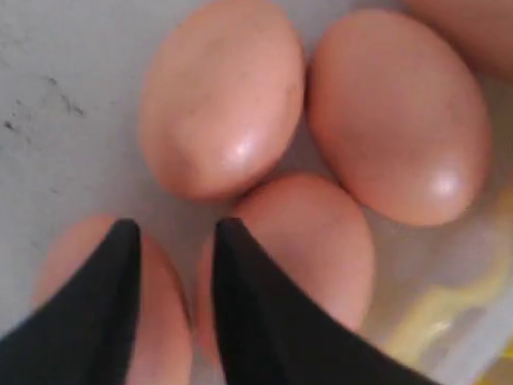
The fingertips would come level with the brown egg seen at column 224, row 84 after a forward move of 0.019 meters.
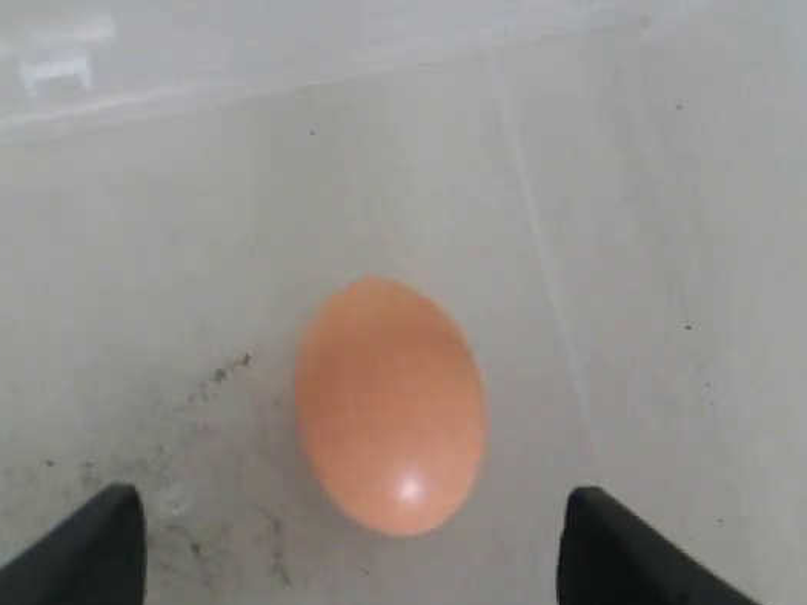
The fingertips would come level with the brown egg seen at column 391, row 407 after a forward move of 0.039 meters.
